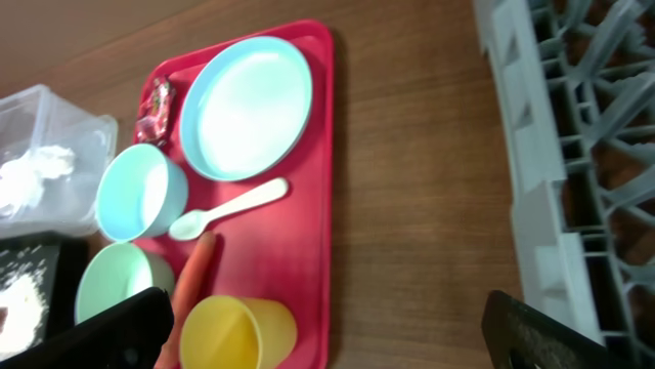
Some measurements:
Tell me which is closer to the gripper: the candy wrapper near x=154, y=132 or the spoon near x=187, y=227.
Answer: That would be the spoon.
